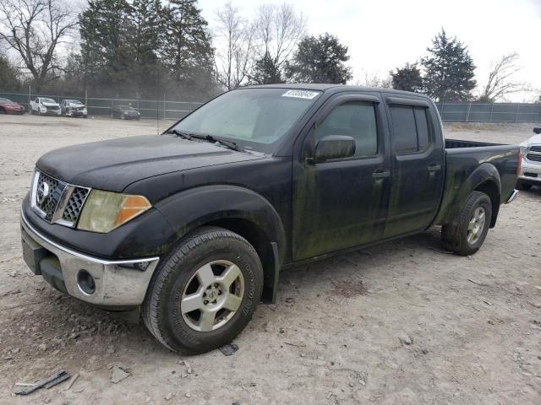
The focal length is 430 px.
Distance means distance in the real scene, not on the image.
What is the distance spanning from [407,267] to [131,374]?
3120mm

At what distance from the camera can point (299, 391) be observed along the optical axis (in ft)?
8.35

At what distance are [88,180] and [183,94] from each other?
48861mm

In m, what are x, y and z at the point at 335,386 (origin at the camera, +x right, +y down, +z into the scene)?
(0.39, 1.12, 2.62)

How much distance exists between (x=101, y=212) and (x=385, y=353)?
6.88 feet

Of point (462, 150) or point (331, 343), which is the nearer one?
point (331, 343)

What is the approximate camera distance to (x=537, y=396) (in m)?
2.64

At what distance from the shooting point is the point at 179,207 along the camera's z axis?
2.54 meters

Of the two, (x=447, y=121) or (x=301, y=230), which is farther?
(x=447, y=121)

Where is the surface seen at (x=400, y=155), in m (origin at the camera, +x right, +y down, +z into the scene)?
(1.20, -0.43, 3.98)

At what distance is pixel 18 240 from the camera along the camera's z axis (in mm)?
4609

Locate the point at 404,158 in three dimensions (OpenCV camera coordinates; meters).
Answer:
(1.25, -0.41, 4.01)

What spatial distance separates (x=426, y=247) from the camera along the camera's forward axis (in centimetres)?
538

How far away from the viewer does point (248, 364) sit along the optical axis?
278 cm

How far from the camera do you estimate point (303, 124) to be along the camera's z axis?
10.6 ft

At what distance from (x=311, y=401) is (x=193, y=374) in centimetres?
74

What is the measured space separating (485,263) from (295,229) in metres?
2.88

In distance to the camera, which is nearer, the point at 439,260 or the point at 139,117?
the point at 439,260

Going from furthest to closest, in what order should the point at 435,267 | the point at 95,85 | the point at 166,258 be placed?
1. the point at 95,85
2. the point at 435,267
3. the point at 166,258

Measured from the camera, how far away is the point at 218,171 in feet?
9.09

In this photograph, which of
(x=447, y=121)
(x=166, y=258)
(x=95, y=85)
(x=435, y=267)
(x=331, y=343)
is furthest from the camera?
(x=95, y=85)

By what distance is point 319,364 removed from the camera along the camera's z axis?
282 cm

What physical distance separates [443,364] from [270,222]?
4.96 feet
